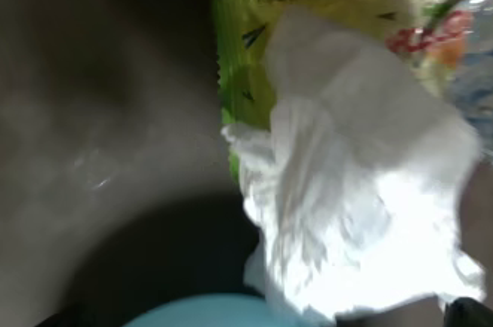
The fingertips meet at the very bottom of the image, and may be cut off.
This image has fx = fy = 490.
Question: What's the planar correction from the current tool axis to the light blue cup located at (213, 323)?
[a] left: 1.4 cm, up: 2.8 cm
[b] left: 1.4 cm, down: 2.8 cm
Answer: [b] left: 1.4 cm, down: 2.8 cm

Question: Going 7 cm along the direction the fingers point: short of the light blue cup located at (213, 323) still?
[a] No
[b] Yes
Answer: [a] No

